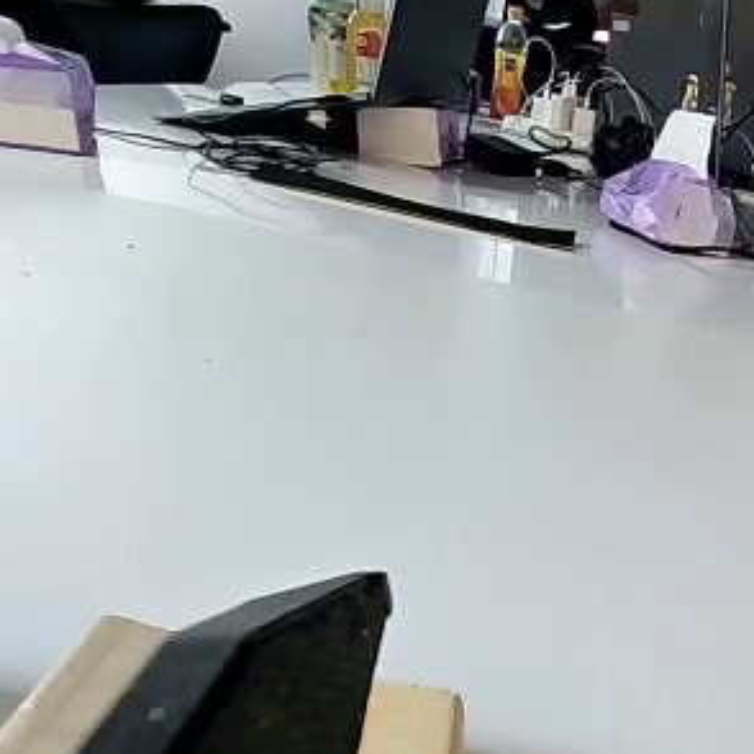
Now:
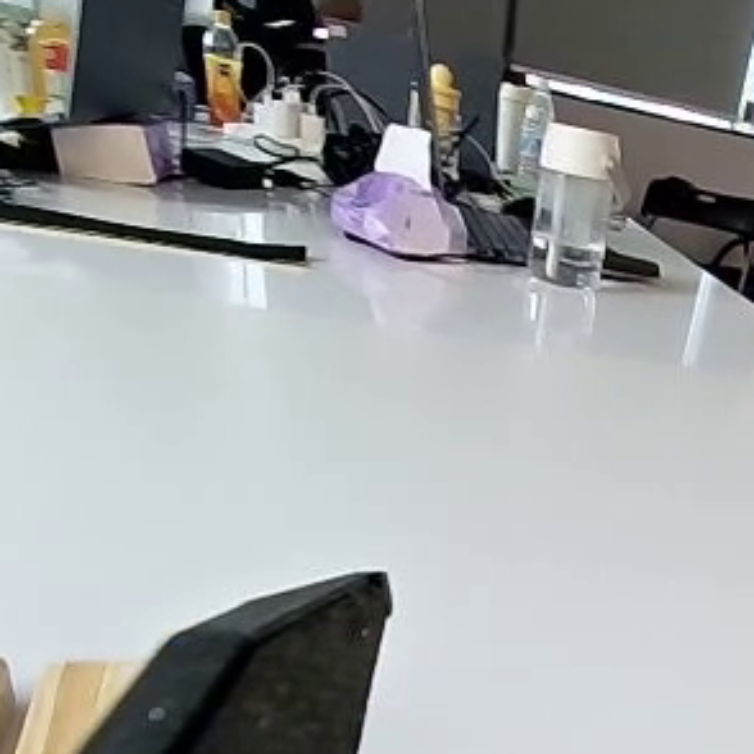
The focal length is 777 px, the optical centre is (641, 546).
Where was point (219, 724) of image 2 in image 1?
on the gripper
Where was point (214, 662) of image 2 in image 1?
on the gripper
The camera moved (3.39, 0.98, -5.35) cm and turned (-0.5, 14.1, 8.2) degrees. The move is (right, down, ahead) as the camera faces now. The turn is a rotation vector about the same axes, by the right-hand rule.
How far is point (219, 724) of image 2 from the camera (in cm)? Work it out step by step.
In image 1: it moves with the camera, so can't triangulate
Depth by eye: about 6.3 cm
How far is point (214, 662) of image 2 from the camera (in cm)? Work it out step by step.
In image 1: it moves with the camera, so can't triangulate
Depth by eye: about 6.8 cm
